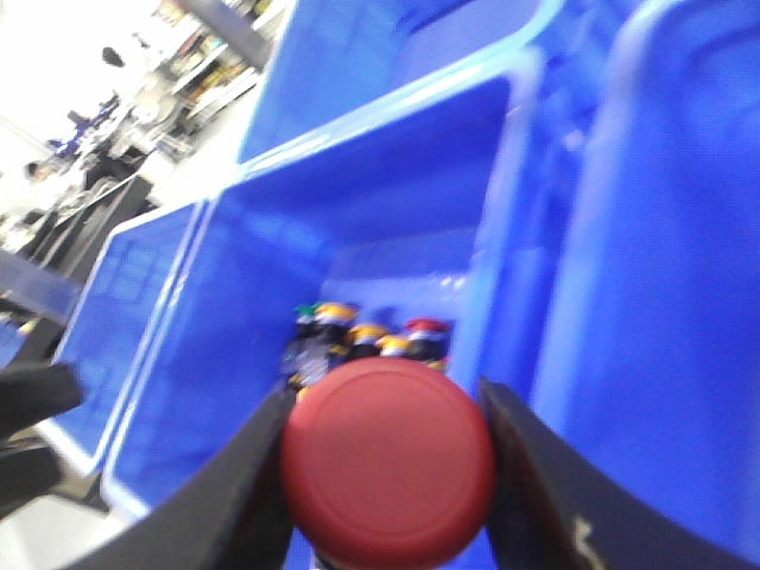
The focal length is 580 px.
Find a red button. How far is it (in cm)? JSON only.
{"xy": [390, 461], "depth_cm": 9.8}
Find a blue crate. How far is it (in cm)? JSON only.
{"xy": [355, 248], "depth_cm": 67.9}
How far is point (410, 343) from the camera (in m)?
0.502
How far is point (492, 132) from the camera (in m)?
0.383
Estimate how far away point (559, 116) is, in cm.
31.6
